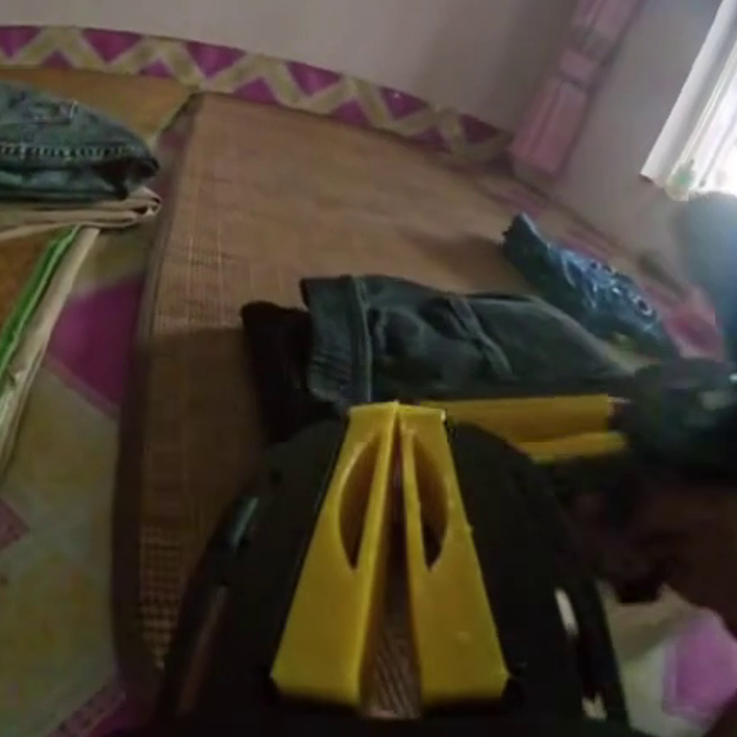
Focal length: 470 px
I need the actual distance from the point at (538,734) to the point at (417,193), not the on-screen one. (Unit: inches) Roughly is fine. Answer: 52 inches
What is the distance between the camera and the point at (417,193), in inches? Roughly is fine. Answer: 49 inches
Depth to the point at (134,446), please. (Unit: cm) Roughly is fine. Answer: 31 centimetres
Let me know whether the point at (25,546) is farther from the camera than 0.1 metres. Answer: Yes
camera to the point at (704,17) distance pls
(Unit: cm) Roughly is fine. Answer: 139 centimetres
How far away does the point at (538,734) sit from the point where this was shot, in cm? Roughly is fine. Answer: 4 centimetres
